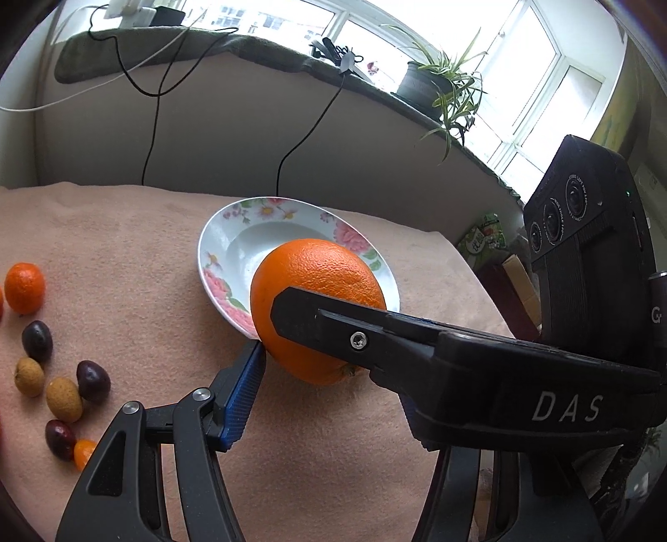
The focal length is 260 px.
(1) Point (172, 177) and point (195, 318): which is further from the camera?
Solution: Point (172, 177).
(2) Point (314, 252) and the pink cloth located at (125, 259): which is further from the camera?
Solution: The pink cloth located at (125, 259).
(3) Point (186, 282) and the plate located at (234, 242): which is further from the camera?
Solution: The plate located at (234, 242).
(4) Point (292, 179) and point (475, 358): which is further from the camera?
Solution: Point (292, 179).
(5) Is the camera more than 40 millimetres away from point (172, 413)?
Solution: Yes.
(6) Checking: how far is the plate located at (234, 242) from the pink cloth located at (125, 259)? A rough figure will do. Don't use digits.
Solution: Ninety-eight millimetres.
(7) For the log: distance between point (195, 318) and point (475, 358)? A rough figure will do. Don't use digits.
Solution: One hundred seventy-five millimetres.
